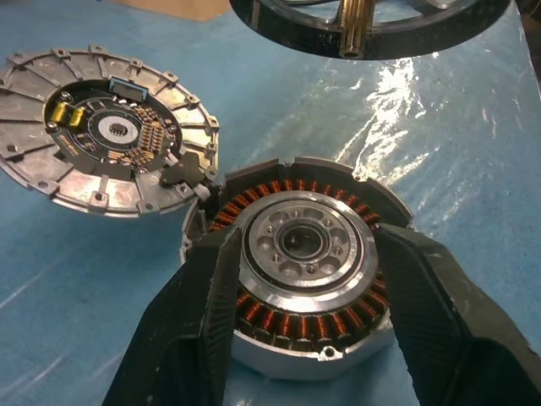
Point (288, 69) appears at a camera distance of 0.311 metres.
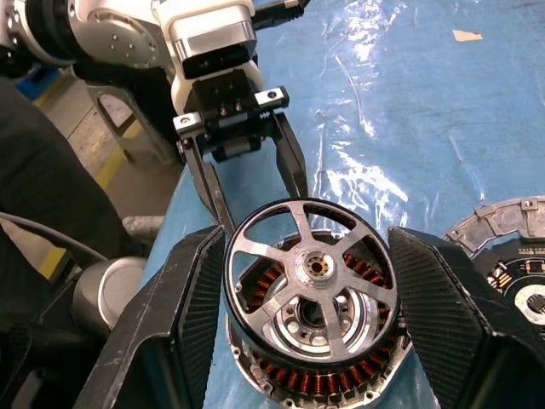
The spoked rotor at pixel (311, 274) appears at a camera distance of 0.152 metres.
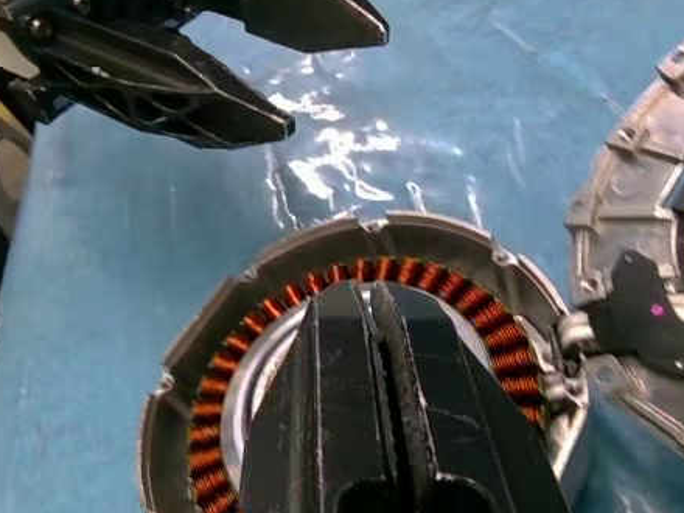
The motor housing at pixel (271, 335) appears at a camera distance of 0.150 metres.
